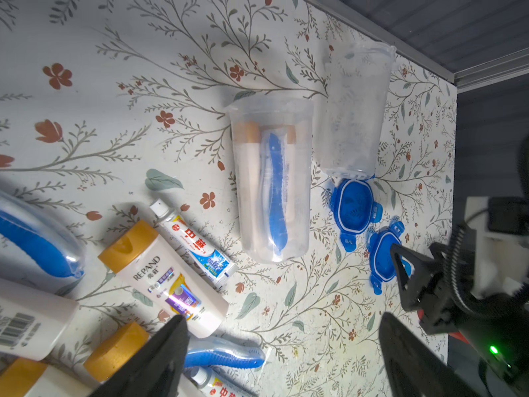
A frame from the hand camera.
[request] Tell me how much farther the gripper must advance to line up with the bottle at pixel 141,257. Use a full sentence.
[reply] The bottle at pixel 141,257 lies ahead of the gripper tips, along the gripper axis, by 3.1 inches.
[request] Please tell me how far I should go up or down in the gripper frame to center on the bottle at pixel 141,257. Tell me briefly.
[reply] The gripper should go 1.3 inches down.
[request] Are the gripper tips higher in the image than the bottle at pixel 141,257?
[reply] No.
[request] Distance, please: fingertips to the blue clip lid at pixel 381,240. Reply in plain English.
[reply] Distance from the fingertips to the blue clip lid at pixel 381,240: 13.5 inches.
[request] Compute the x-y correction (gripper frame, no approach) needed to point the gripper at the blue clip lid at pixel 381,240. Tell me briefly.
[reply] Shift 7.0 inches to the right and 5.8 inches down.
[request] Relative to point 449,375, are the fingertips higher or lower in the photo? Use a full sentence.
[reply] The fingertips are higher in the photo.
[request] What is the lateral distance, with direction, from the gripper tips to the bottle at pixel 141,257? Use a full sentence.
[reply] The off-center distance of the bottle at pixel 141,257 from the gripper centerline is 4.4 inches to the left.
